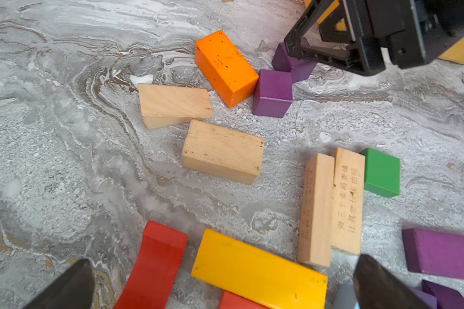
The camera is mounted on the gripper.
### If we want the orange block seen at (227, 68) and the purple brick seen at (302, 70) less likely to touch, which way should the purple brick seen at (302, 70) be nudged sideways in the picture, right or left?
right

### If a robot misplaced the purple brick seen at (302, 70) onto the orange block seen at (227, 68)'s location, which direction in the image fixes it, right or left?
right

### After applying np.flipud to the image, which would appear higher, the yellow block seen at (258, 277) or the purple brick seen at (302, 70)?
the yellow block

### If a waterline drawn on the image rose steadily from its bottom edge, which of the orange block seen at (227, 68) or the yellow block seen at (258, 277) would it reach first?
the yellow block

